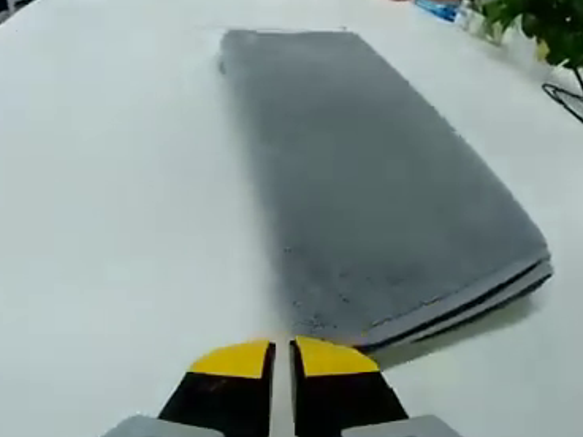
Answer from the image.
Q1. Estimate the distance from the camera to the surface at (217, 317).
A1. The camera sees the surface at (217, 317) at a depth of 15.3 cm.

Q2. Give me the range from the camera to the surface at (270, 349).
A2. The range from the camera to the surface at (270, 349) is 10.3 cm.

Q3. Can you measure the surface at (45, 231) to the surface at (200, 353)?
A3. A string stretched from the surface at (45, 231) to the surface at (200, 353) would measure 12.1 cm.

